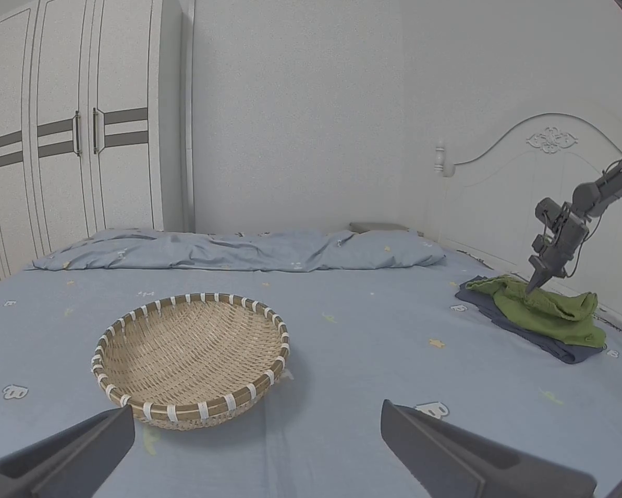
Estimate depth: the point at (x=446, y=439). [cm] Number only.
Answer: 6.3
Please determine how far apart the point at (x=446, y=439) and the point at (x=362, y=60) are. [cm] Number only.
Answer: 227.0
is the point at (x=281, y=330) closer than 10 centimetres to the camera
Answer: No
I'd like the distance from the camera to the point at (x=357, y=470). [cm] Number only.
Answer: 23.9
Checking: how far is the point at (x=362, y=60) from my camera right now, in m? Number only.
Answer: 1.796
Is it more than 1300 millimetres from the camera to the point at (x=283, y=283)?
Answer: No
